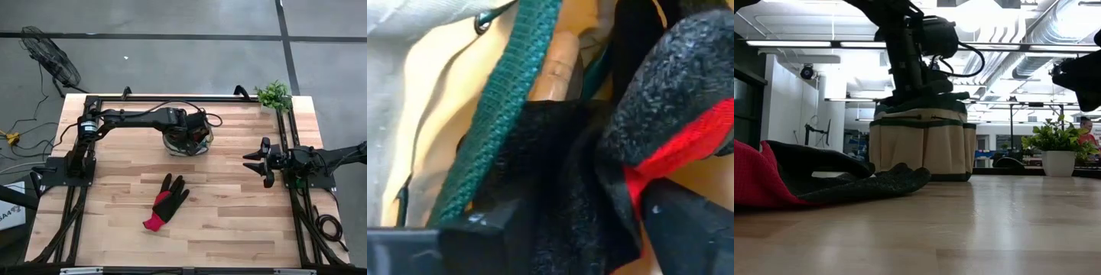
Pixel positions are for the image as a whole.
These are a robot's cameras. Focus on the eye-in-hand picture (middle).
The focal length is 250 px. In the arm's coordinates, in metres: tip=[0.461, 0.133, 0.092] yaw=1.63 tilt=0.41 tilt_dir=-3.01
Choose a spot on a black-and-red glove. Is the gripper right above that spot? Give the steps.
Black-and-red glove: pixel (688, 99)
Where the gripper would land: (590, 182)
Offset right in the image ≈ 0.027 m
Offset up in the image ≈ 0.029 m
Image right, in the arm's axes = (cos(yaw), sin(yaw)) = (cos(1.63), sin(1.63)) = (-0.059, 0.998)
Image up, in the arm's axes = (-sin(yaw), cos(yaw)) = (-0.998, -0.059)
Move = offset right × image right + offset up × image up = 0.027 × (-0.059, 0.998) + 0.029 × (-0.998, -0.059) = (-0.031, 0.025) m
New position = tip + move = (0.461, 0.133) + (-0.031, 0.025) = (0.430, 0.158) m
Distance to move = √((-0.031)² + 0.025²) = 0.040 m
Lined up (within 0.02 m)? 0.040 ≥ 0.02, so no
